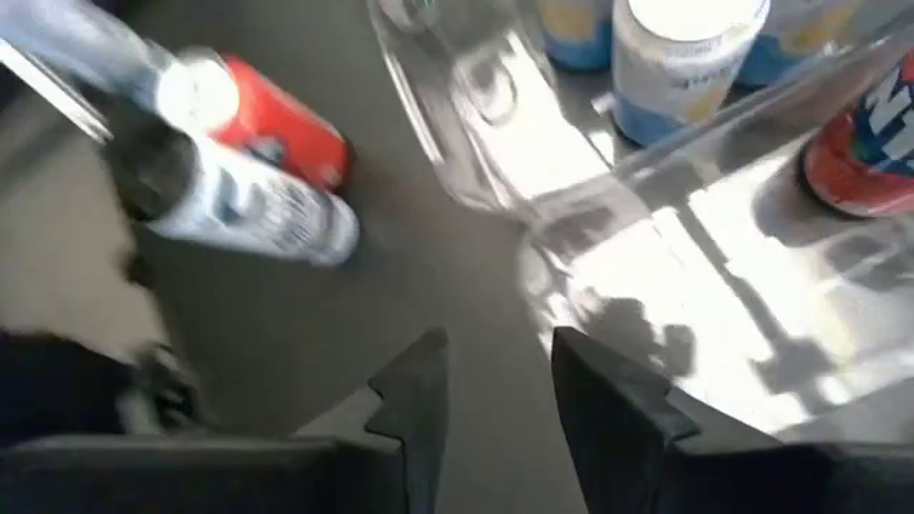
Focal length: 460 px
Question: In the image from the wrist camera, what shift lines the gripper up on the red soda can at x=220, y=100?
Answer: 154 mm to the left, 49 mm up.

Question: How far is it, along the gripper's heading, from the fingertips to the red soda can at x=220, y=100?
Answer: 195 mm.

